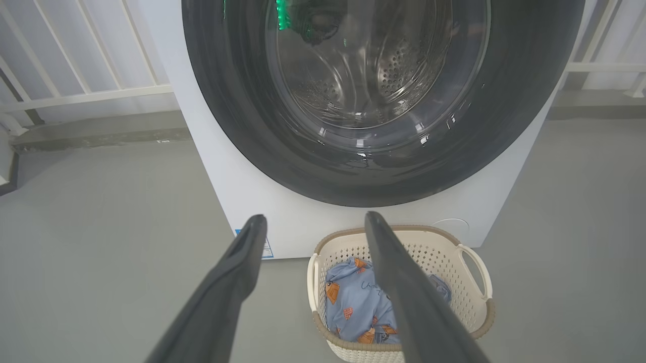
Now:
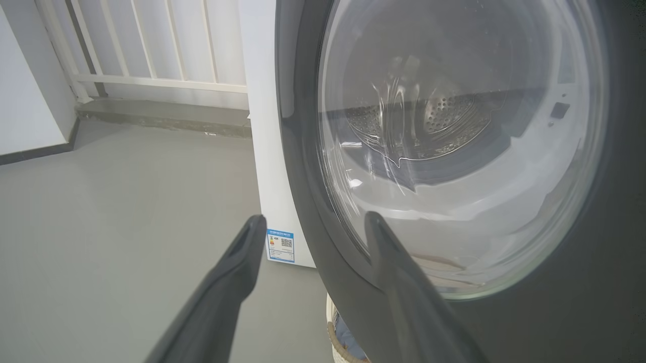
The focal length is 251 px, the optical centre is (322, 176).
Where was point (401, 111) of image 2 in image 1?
[350, 80]
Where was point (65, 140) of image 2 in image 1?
[6, 180]
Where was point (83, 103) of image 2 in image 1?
[17, 136]
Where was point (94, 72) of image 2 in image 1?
[20, 100]
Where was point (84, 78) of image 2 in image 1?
[11, 108]
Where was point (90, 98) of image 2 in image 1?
[24, 128]
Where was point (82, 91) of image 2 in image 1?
[13, 123]
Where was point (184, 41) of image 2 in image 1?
[111, 45]
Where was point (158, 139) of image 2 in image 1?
[108, 158]
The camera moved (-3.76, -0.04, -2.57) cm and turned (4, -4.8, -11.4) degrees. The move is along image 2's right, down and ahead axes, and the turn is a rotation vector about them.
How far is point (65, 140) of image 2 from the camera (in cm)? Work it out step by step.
Same point in image 1: (6, 180)
Lens distortion: too large to triangulate
Depth ≈ 98.4 cm
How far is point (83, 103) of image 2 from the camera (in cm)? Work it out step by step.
Same point in image 1: (17, 136)
Lens distortion: too large to triangulate
Depth ≈ 126.8 cm
